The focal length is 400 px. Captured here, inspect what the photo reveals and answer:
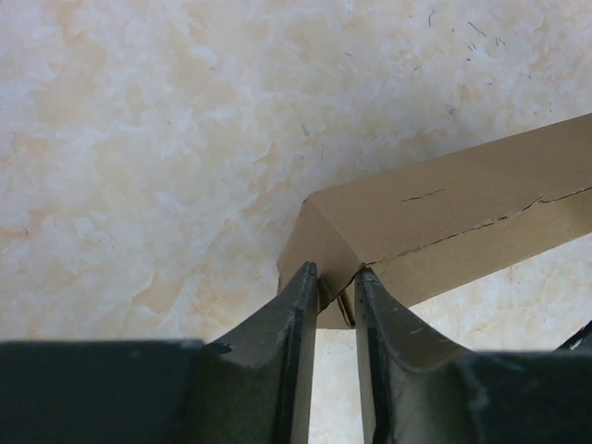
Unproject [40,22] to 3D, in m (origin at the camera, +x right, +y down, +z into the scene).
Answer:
(-0.209, -0.164, 0.348)

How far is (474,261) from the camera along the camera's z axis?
6.51 inches

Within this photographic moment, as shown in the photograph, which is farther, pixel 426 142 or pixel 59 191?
pixel 426 142

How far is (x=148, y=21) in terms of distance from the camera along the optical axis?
361 millimetres

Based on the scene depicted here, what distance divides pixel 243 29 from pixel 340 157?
148 mm

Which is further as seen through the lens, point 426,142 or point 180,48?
point 426,142

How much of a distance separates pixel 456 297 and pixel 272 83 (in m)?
0.266

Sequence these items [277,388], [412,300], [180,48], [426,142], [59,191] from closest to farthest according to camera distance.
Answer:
1. [277,388]
2. [412,300]
3. [59,191]
4. [180,48]
5. [426,142]

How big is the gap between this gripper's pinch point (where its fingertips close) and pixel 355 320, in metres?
0.020

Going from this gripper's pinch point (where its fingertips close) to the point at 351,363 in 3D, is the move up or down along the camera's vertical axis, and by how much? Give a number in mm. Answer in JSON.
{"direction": "down", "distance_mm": 106}

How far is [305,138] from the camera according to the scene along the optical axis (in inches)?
14.51

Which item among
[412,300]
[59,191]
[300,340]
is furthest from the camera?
[59,191]

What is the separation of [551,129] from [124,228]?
0.312m

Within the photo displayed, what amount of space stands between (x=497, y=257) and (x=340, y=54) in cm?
28.1

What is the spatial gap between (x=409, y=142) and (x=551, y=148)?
7.90 inches

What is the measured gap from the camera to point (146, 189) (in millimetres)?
344

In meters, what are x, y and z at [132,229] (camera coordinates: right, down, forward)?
(-0.132, 0.006, 0.339)

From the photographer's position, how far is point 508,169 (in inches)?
6.90

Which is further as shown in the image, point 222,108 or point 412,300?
point 222,108

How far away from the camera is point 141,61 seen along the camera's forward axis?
356mm

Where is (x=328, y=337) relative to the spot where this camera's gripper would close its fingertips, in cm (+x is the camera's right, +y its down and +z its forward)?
(1.4, 8.2, 20.2)

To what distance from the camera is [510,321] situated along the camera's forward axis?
14.83 inches

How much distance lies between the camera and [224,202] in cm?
35.1

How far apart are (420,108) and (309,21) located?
137 millimetres

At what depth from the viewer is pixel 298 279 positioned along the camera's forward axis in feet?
0.415

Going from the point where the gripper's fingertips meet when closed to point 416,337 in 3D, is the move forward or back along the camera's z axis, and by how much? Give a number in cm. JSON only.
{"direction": "back", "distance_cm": 6.9}

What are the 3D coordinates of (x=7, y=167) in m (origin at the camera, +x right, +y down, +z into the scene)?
(-0.223, -0.042, 0.331)
